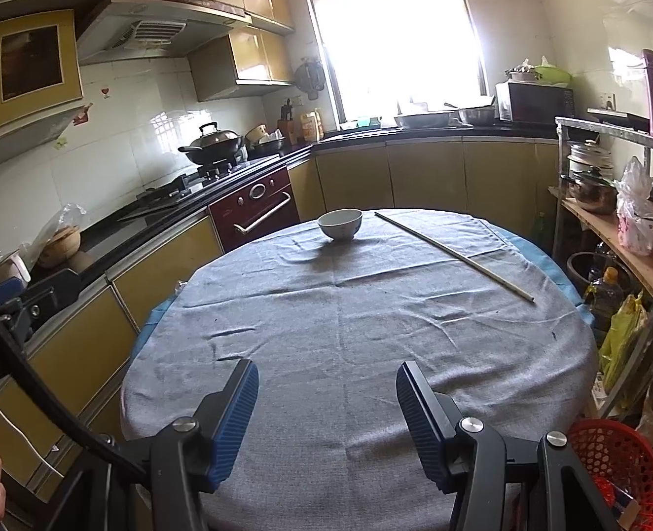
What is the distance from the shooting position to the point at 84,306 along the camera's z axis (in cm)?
53.3

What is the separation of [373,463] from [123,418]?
38.2 cm

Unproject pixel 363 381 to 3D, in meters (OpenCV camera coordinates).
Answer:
(0.048, 0.147, 0.363)

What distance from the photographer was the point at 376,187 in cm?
169.9

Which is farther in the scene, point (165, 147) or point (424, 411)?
point (165, 147)

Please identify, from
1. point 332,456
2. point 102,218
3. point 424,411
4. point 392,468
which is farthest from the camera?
point 102,218

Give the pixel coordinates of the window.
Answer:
(399,21)

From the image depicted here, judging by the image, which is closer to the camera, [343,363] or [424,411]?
[424,411]

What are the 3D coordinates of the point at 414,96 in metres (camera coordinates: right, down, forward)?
(0.635, -1.239, 1.909)

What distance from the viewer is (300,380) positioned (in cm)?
38.5

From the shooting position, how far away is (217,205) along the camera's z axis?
0.983 meters

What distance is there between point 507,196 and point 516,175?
13.1 cm

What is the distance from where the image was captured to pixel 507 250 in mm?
561

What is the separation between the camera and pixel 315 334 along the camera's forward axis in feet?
1.526

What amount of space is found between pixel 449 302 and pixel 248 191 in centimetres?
91.4

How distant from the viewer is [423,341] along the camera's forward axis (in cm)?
40.2

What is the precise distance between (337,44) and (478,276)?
217.0 cm

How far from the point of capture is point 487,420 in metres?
0.262
